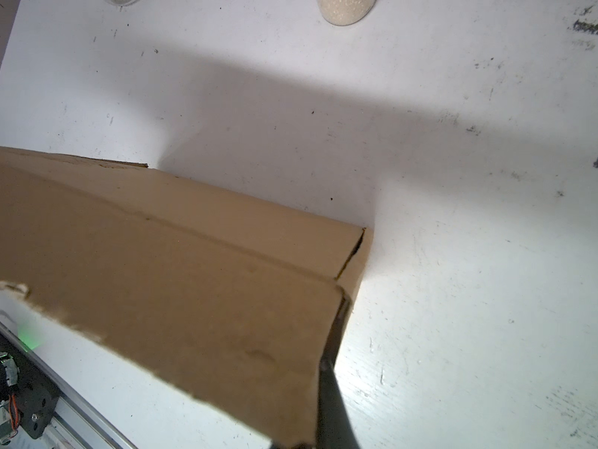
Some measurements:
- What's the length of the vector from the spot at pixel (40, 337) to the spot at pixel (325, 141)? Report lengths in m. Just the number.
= 0.495
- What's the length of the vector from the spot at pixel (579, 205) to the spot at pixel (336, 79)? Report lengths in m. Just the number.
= 0.240
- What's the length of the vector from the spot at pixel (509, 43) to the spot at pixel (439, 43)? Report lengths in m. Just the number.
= 0.058
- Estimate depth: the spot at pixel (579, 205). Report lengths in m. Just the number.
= 0.191
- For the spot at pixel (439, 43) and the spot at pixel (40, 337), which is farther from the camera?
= spot at pixel (40, 337)
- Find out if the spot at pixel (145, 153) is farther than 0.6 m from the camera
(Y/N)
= N
